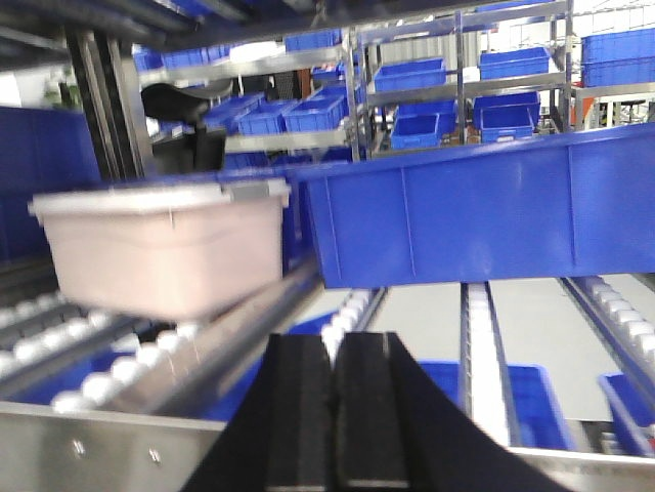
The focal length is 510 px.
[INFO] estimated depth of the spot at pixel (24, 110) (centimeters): 106.3
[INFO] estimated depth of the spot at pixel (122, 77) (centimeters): 114.0
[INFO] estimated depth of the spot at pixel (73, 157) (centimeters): 119.8
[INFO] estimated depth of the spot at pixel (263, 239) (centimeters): 63.1
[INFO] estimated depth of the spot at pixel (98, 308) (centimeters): 65.8
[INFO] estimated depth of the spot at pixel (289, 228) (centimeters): 75.3
